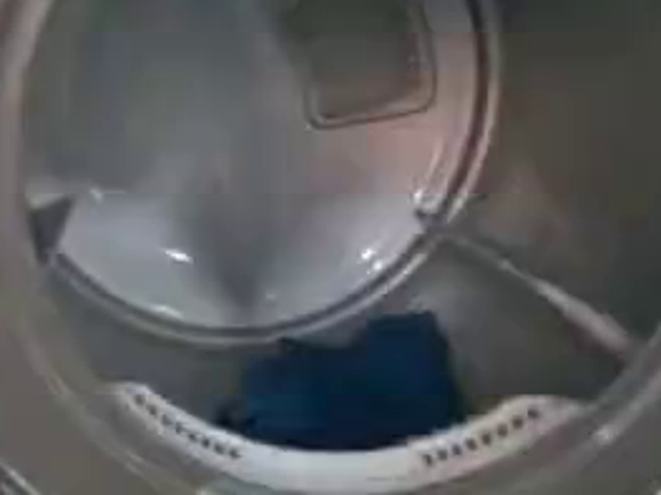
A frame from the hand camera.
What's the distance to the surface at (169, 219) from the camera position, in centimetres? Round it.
That's 14 cm.

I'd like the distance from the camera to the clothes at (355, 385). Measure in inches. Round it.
Maybe 5 in.

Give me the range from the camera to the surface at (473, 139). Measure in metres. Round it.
Approximately 0.14 m.

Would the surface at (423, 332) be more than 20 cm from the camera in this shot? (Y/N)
N.

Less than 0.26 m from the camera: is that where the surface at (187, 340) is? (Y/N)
Y.

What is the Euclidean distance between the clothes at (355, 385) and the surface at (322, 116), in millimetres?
roughly 49 mm

